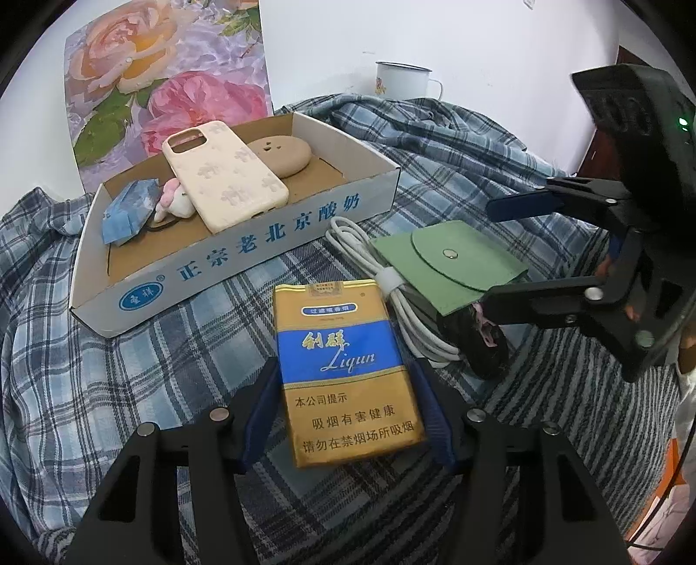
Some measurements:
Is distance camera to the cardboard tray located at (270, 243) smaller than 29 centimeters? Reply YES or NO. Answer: YES
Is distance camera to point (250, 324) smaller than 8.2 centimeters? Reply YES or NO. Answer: NO
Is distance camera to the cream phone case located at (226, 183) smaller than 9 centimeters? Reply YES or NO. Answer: NO
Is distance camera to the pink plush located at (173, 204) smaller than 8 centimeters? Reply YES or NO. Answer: NO
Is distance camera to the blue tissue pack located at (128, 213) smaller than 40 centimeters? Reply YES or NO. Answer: YES
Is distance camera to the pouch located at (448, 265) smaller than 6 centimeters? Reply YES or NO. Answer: NO
